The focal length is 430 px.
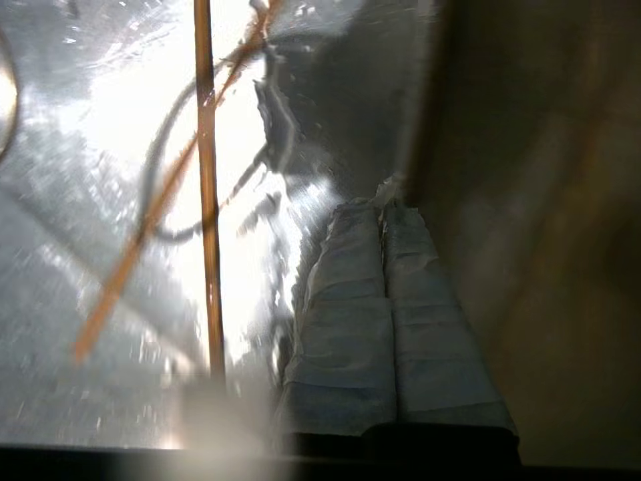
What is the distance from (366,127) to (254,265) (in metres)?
0.093

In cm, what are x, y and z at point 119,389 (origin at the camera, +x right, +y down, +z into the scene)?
(-12.0, 8.9, 25.9)

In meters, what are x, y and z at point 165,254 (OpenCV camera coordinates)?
(-0.082, 0.008, 0.230)

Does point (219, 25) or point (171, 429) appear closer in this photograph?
point (219, 25)

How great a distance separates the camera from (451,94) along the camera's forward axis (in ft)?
0.657

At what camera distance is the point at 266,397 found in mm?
266

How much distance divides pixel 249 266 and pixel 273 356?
0.193ft

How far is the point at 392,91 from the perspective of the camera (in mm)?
202

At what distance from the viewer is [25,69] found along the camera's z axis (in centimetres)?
19.2

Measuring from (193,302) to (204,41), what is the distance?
0.133 metres

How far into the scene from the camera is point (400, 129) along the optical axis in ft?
0.686

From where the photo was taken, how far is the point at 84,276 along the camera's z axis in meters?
0.231

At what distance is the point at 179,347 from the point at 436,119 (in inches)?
7.40

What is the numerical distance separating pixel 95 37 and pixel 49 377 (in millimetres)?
190

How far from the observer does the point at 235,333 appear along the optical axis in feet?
0.815

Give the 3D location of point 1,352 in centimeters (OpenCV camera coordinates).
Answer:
(-17.9, 6.3, 24.5)

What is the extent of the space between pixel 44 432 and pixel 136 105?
211 mm

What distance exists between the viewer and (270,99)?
0.202 m

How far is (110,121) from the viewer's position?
7.98 inches
